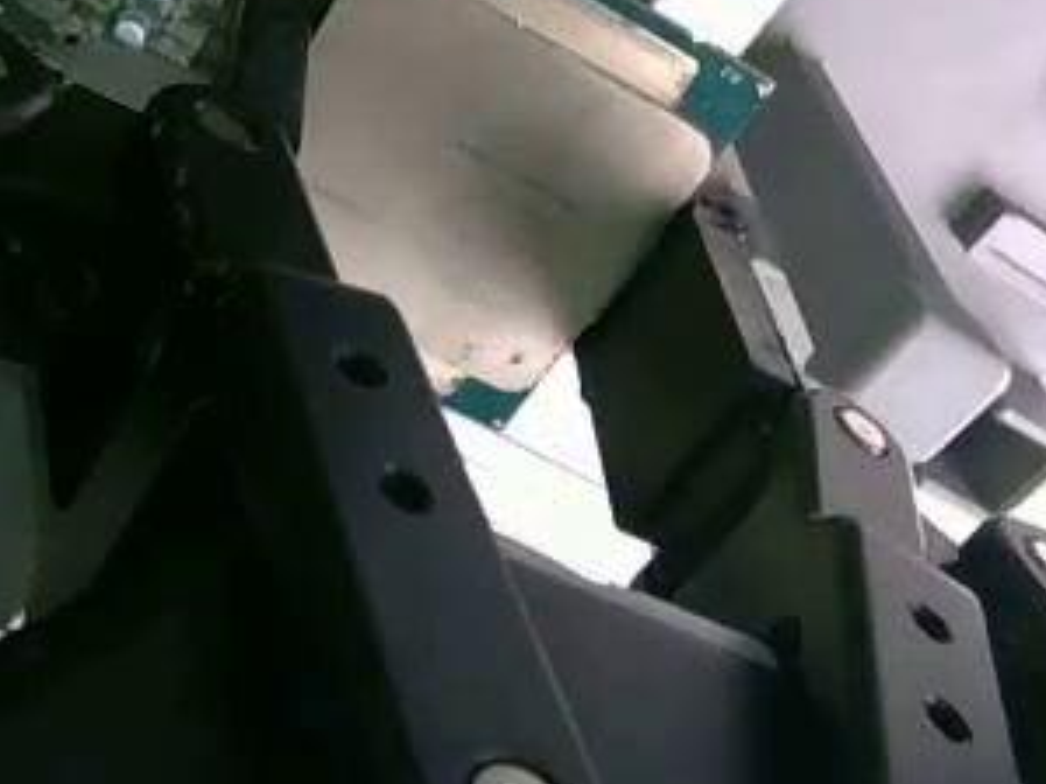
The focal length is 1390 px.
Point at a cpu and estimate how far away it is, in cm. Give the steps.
Pixel: (495, 169)
Edge pixels: (318, 24), (637, 264)
Size in the image = sqrt((637 - 318)^2 + (264 - 24)^2) = 399 px
True size ≈ 4.3 cm
Distance from the camera = focal length * true size / size in the image = 1390 * 4.3 / 399 = 15.0 cm
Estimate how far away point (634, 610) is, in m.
0.090
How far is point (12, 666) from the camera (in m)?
0.068
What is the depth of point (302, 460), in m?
0.076
